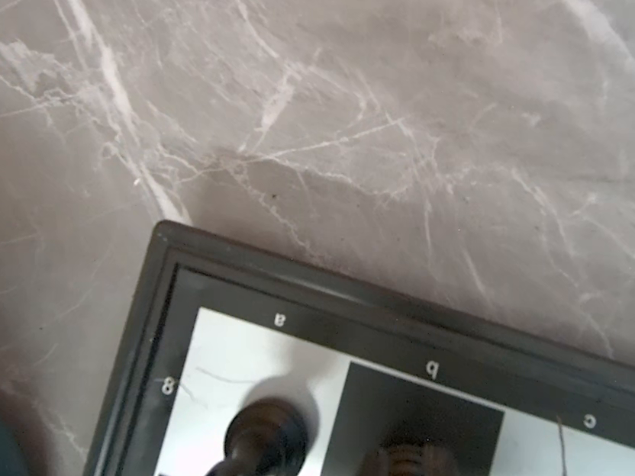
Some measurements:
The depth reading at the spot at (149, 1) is 5.8 inches.
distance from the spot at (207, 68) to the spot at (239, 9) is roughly 0.7 inches
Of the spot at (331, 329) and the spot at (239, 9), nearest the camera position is the spot at (331, 329).
